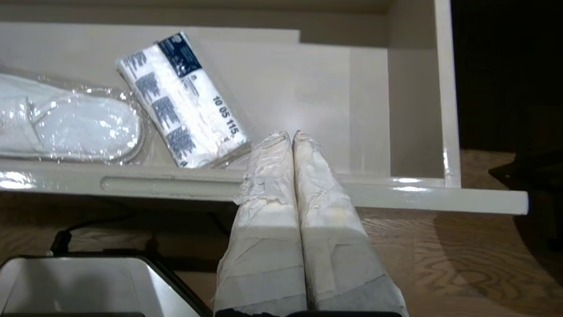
Need depth of the tissue pack from the camera. Tell me briefly. If it isn't there, say null.

The tissue pack is at a depth of 47.0cm.

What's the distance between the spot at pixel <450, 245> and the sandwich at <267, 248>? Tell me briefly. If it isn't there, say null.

null

